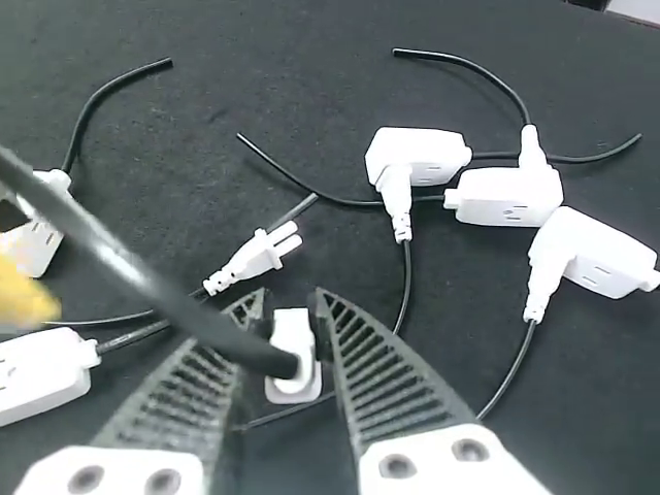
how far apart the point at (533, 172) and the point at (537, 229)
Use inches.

1.3 inches

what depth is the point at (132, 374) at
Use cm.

20.8 centimetres

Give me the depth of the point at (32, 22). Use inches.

13.3 inches

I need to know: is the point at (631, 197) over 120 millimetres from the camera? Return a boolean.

true

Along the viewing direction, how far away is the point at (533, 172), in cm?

24.0 centimetres

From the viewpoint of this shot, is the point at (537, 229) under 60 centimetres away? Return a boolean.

true

